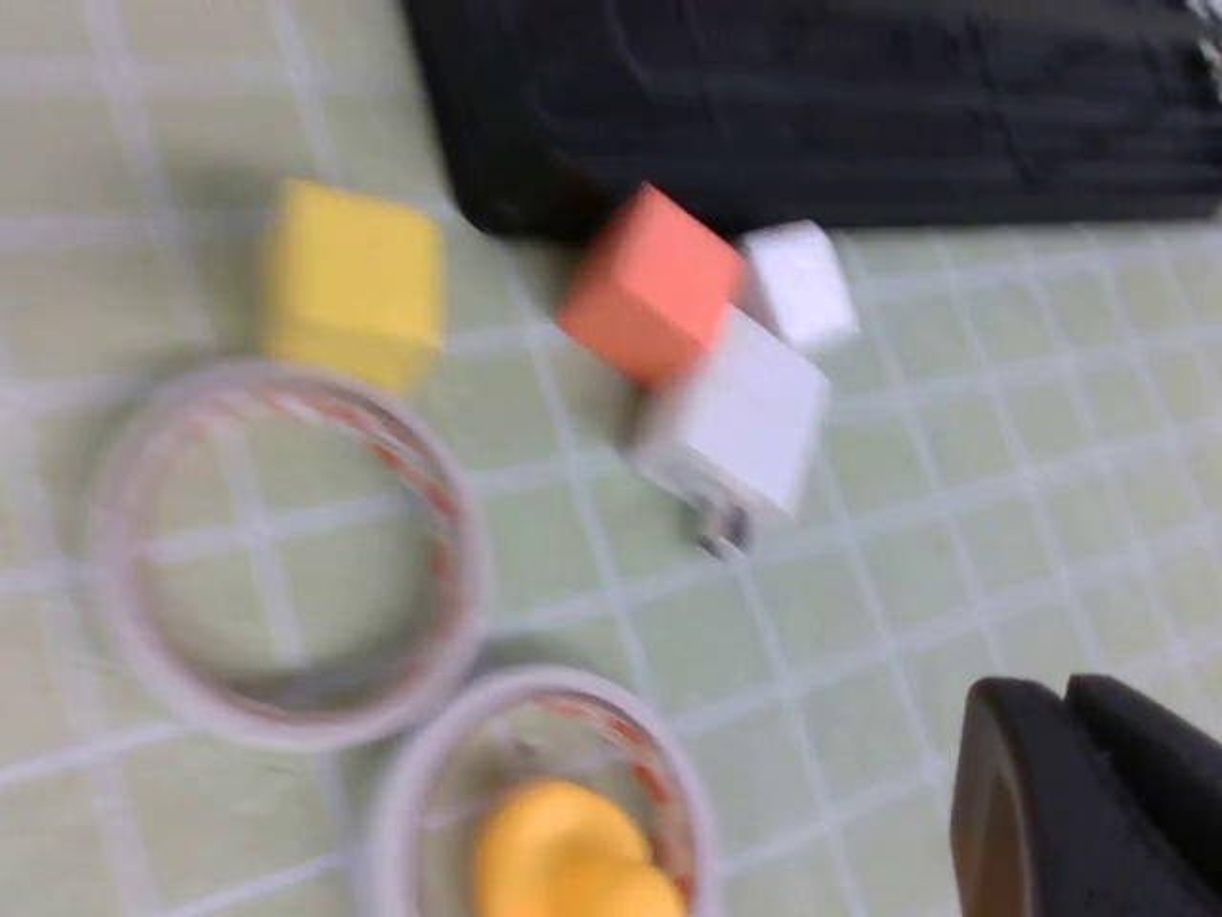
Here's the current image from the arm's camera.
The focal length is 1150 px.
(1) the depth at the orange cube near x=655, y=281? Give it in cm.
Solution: 33.2 cm.
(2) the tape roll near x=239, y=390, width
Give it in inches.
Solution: 3.8 in.
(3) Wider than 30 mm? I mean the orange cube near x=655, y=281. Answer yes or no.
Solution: Yes.
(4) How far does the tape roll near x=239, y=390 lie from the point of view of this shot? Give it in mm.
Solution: 284 mm.
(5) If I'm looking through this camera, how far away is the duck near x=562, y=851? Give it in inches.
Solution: 11.1 in.
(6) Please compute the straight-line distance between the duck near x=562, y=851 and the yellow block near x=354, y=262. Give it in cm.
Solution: 15.3 cm.
